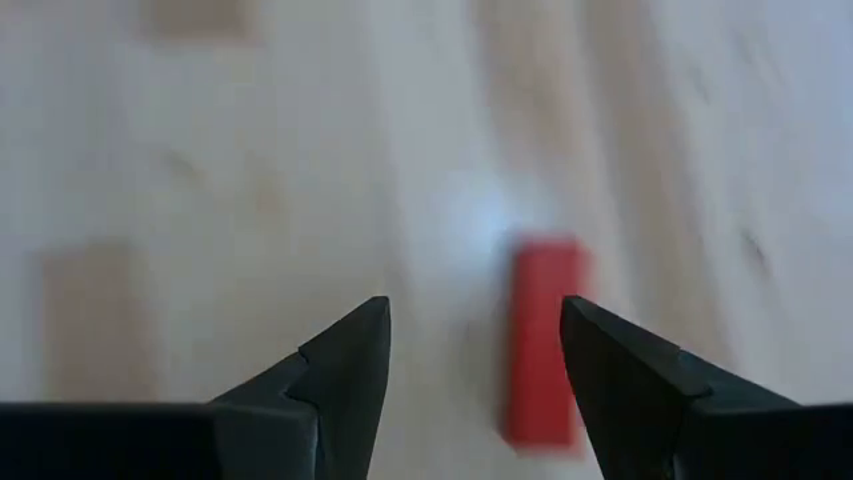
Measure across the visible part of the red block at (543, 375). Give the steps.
Real span ≈ 7.4 cm
Edges: (539, 453), (552, 237)
Apparent span = sqrt((552 - 539)^2 + (453 - 237)^2) = 216 px
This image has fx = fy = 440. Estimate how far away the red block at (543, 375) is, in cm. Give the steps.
Depth = focal length * real span / apparent span = 440 * 7.4 / 216 = 15.1 cm
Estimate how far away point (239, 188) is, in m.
0.165
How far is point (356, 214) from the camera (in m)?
0.167
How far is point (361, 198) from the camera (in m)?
0.168
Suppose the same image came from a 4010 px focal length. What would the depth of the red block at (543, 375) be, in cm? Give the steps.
Depth = focal length * real span / apparent span = 4010 * 7.4 / 216 = 137.4 cm
